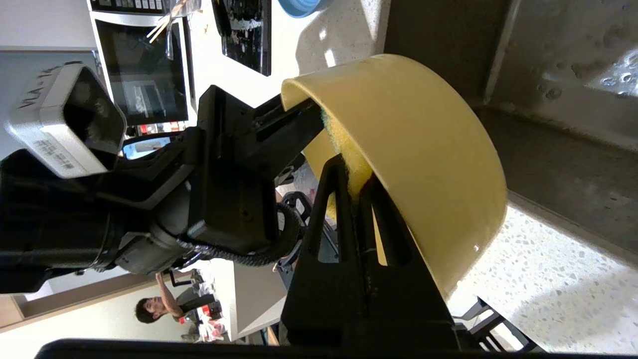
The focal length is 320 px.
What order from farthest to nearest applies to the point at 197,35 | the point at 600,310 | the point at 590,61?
1. the point at 197,35
2. the point at 590,61
3. the point at 600,310

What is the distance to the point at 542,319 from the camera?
24.7 centimetres

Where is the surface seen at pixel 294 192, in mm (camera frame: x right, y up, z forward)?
(-51, -23, 643)

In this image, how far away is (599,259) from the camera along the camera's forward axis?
0.678 ft

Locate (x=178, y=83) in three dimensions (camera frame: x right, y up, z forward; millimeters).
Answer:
(-527, 361, 1194)

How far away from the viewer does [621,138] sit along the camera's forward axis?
1.098 feet

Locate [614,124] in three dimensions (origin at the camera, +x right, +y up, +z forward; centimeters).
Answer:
(31.2, 5.9, 33.7)

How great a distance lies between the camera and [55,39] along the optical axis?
1.259 m

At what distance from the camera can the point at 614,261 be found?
0.200 metres

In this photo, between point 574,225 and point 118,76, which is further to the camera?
point 118,76

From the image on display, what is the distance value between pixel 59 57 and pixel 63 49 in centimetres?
3.7

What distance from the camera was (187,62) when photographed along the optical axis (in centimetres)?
114.9

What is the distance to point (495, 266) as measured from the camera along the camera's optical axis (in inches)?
10.74

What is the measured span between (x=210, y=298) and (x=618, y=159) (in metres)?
1.823

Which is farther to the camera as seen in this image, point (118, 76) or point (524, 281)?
point (118, 76)

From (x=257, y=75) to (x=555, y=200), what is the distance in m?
0.563

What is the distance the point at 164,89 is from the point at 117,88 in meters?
0.151

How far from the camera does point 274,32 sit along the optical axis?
1.810 feet

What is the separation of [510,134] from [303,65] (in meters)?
0.299

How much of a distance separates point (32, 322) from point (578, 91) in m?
3.833

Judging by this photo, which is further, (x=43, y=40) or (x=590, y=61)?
(x=43, y=40)

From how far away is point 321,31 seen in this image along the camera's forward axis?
1.418 ft

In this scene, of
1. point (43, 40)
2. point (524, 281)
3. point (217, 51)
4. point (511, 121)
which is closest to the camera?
point (524, 281)
